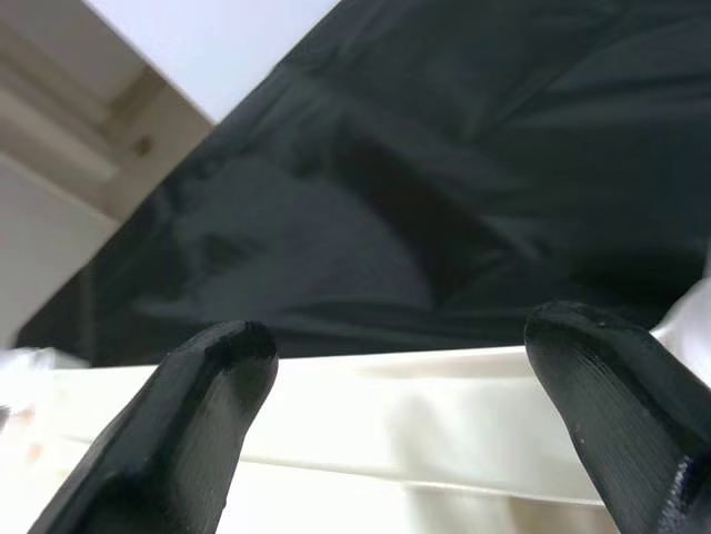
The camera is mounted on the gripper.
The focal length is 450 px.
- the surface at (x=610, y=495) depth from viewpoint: 7.3 centimeters.
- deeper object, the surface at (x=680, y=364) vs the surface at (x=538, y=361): The surface at (x=538, y=361).
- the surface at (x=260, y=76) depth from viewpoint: 55.4 centimeters.
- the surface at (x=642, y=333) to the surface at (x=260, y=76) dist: 56.3 centimeters.
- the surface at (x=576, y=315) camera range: 8.4 centimeters.
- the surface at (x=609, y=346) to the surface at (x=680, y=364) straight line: 1.0 centimeters.
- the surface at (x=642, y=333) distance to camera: 7.7 centimeters.
